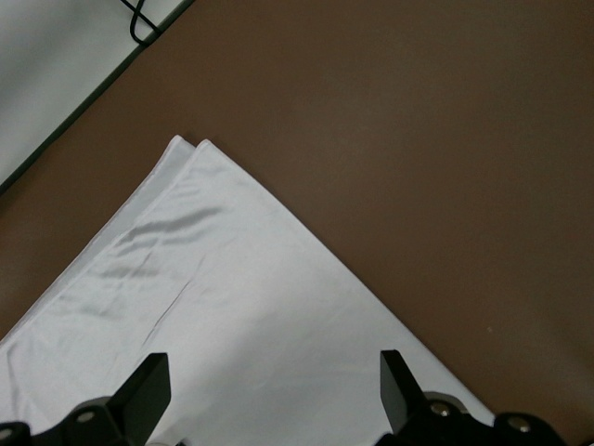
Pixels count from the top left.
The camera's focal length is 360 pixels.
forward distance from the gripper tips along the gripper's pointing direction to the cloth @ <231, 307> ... 40.6 centimetres.
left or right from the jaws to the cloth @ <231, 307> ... Left.
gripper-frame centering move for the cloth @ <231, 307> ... Left by 9.5 centimetres, down by 12.1 centimetres.
